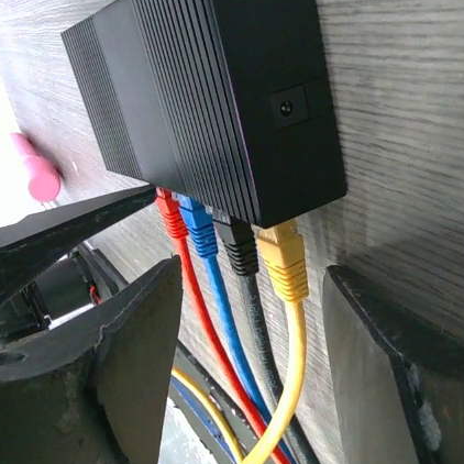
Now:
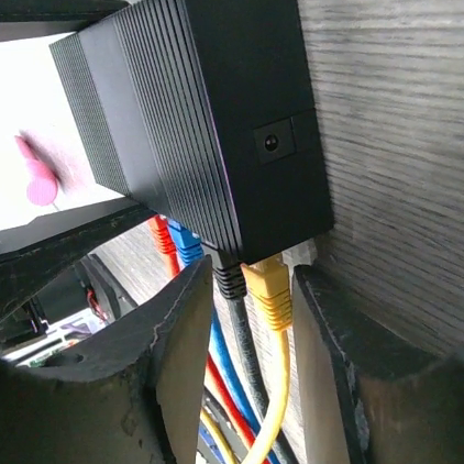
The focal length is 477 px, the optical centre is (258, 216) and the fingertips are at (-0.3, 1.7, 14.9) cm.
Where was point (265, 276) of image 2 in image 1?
[280, 245]
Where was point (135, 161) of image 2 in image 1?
[148, 144]
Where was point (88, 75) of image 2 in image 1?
[101, 59]
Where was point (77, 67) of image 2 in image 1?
[90, 53]
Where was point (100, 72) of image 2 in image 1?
[114, 54]
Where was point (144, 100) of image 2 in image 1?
[160, 78]
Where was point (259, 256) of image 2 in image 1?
[275, 221]
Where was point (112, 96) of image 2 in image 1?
[126, 78]
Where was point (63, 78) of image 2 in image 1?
[74, 66]
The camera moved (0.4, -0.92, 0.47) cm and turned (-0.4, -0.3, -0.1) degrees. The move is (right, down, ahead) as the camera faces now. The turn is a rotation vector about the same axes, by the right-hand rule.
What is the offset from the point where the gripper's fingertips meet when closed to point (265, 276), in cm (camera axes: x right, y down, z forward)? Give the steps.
Match in image 1: (280, 245)
Lens distortion: small
With the camera's turn undone = (280, 245) rotated by (0.4, 0.3, 0.1) degrees = (282, 242)
Parallax in y = 242 - 276 = -34 px
Pixels from centre = 242 - 216 = 26 px
Depth = (focal length * move down - pixels from centre * move ahead) / parallax = (477 * (-0.92) - 26 * 0.47) / (-34) = (-438.84 - 12.22) / (-34) = -451.06 / (-34) = 13.3 cm
Right of the camera = (x - centre x) * depth / focal length = (265 - 258) * 13.3 / 477 = 0.2 cm
Down from the camera = (y - centre y) * depth / focal length = (276 - 216) * 13.3 / 477 = 1.7 cm
From the fingertips = (right, down, depth) - fingertips = (0.2, 1.7, 13.3) - (-0.3, 1.7, 14.9) = (0.5, 0.0, -1.6) cm
Would closing now pinch that exact spot? maybe
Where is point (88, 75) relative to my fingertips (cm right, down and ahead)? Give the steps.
Match in image 1: (101, 59)
Lens distortion: small
With the camera's turn undone = (101, 59) rotated by (0.4, 0.3, 0.1) degrees = (104, 55)
Parallax in y = 55 - 75 = -20 px
Pixels from centre = 55 - 216 = -161 px
Depth = (focal length * move down - pixels from centre * move ahead) / parallax = (477 * (-0.92) - (-161) * 0.47) / (-20) = (-438.84 - (-75.67)) / (-20) = -363.17 / (-20) = 18.2 cm
Right of the camera = (x - centre x) * depth / focal length = (88 - 258) * 18.2 / 477 = -6.5 cm
Down from the camera = (y - centre y) * depth / focal length = (75 - 216) * 18.2 / 477 = -5.4 cm
From the fingertips = (right, down, depth) - fingertips = (-6.5, -5.4, 18.2) - (-0.3, 1.7, 14.9) = (-6.2, -7.1, 3.3) cm
Would closing now pinch that exact spot? no
